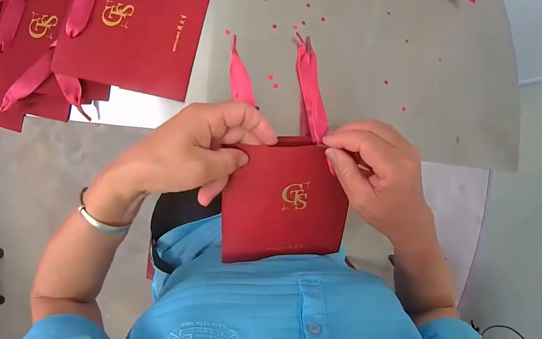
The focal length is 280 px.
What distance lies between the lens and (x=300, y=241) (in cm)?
30.3

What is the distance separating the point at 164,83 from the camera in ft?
0.81

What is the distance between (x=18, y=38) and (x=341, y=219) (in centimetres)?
39.6

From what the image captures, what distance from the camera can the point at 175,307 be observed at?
0.22 meters

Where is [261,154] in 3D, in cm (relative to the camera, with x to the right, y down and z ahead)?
(-0.9, -1.4, 26.0)

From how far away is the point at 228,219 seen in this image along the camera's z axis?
0.929 feet

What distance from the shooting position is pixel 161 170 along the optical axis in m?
0.20

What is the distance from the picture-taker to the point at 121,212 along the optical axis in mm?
218

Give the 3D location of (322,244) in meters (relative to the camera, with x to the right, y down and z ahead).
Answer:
(0.061, 0.086, 0.313)

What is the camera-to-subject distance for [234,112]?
8.78 inches

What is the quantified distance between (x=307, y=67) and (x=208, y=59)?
106 mm

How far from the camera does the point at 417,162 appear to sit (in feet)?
0.71

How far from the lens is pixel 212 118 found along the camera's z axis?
0.21 m

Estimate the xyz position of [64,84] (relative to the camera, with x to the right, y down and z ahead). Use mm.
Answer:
(-197, -80, 205)

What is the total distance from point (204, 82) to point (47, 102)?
0.17 m
